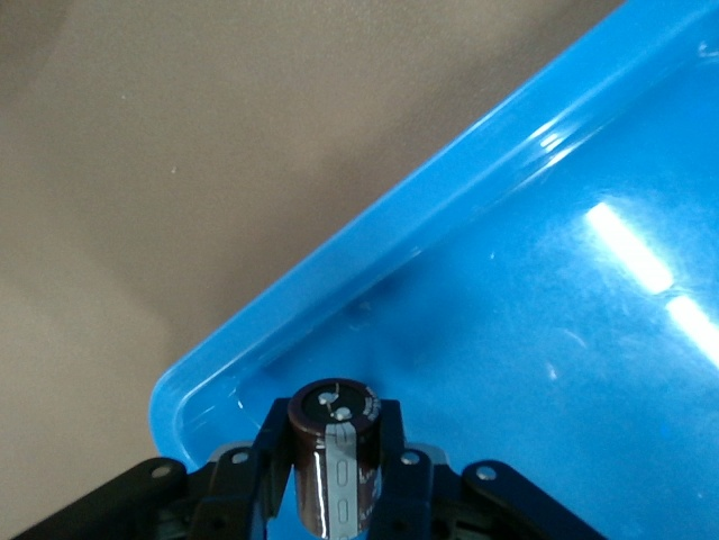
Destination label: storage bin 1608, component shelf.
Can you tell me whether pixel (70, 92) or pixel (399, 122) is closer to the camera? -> pixel (399, 122)
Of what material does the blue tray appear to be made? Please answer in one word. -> Plastic
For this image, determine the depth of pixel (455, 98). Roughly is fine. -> 6 inches
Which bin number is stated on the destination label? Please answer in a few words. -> Storage bin 1608
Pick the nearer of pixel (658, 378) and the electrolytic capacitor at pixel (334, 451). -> the electrolytic capacitor at pixel (334, 451)
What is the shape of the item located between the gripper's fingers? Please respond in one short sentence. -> The item is cylindrical.
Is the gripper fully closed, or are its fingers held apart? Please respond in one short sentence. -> The gripper is partly open, with its fingers held apart around an object.
